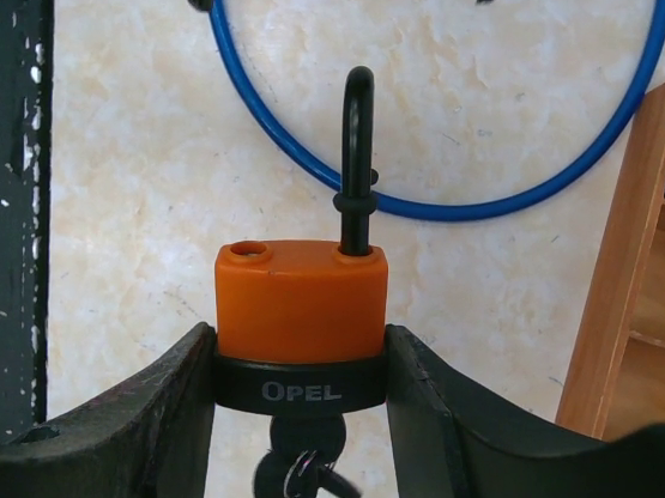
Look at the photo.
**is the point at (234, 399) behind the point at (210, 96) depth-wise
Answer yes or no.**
No

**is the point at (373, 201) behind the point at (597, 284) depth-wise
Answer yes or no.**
No

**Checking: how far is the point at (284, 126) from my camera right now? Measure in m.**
0.37 m

